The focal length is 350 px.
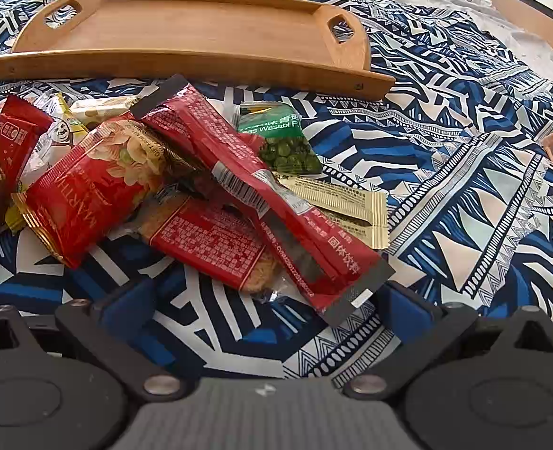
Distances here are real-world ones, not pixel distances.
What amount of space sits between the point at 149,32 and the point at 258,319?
13.01 inches

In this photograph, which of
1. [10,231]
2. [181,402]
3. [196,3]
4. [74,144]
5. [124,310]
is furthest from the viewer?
[196,3]

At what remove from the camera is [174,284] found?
14.7 cm

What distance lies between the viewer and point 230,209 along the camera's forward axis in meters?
0.17

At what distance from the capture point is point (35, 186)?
0.466 feet

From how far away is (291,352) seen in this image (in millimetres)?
133

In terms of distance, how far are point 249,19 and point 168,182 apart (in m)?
0.31

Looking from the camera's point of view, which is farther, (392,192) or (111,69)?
(111,69)

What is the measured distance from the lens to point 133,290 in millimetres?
108

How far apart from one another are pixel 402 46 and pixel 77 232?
42.8 centimetres

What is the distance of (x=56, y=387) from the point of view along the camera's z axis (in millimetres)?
50

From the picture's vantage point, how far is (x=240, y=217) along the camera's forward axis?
16.9cm

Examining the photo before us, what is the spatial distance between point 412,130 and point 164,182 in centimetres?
19.9

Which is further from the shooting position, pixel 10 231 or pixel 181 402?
pixel 10 231

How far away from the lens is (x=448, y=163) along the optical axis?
0.755 ft

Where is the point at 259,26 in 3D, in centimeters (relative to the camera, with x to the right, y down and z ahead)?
(-1.8, -22.8, 36.2)

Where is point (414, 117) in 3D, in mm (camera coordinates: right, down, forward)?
(122, -92, 284)

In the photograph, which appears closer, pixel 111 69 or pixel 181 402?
pixel 181 402

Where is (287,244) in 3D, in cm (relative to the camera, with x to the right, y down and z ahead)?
(0.5, 0.8, 14.8)

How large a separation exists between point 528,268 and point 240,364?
0.17 meters

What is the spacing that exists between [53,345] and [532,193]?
0.982ft

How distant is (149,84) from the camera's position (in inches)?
10.23

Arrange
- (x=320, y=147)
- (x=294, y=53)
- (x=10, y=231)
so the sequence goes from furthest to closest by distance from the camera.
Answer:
(x=294, y=53)
(x=320, y=147)
(x=10, y=231)
